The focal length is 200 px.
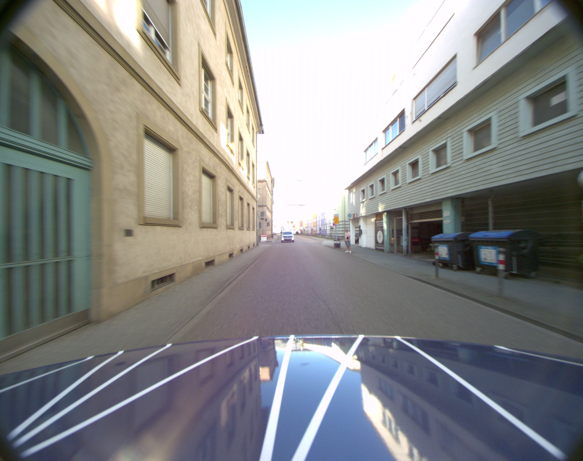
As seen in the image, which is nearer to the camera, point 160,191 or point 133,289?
point 133,289

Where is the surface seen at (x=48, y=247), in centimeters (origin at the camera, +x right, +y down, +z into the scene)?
(-418, 26, 351)

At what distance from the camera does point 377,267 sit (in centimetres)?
940

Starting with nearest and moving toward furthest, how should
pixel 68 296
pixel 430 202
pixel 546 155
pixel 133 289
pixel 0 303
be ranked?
pixel 0 303 → pixel 68 296 → pixel 133 289 → pixel 546 155 → pixel 430 202

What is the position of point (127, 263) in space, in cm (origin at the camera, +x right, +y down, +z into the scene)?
(-334, 62, 415)

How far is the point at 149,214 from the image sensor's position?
16.7 feet

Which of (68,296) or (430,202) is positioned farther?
(430,202)

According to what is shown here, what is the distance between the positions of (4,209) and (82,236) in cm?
97

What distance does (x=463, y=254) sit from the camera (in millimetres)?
7387

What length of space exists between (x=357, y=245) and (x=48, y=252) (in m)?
21.8

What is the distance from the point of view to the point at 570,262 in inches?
208

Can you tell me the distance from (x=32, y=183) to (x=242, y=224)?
38.4 ft

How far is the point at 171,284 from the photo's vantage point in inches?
223

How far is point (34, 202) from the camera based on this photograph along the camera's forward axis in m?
3.43

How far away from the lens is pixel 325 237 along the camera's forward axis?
42396mm

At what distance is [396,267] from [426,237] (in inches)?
392

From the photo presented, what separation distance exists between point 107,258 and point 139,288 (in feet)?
3.38

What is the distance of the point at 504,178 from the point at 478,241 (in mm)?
2115

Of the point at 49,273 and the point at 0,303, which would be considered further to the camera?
the point at 49,273

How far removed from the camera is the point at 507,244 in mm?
5877

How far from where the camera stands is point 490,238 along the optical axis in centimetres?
643

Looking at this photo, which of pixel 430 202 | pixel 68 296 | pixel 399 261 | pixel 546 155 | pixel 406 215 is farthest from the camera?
pixel 406 215

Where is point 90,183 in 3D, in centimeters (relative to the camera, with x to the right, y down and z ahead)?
(-343, -84, 346)
